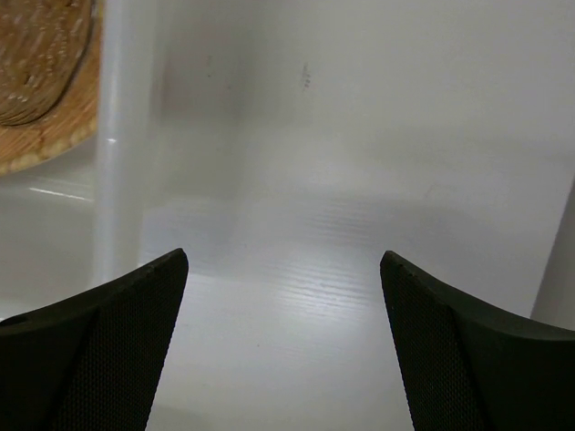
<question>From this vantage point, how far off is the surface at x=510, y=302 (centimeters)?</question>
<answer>30.7</answer>
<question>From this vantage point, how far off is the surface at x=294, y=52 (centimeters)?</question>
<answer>25.9</answer>
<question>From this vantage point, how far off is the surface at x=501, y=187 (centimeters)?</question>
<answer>28.3</answer>
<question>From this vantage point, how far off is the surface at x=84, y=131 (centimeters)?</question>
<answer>23.1</answer>
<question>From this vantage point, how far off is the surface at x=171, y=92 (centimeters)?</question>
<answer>26.4</answer>
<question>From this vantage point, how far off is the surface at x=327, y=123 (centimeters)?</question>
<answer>27.1</answer>
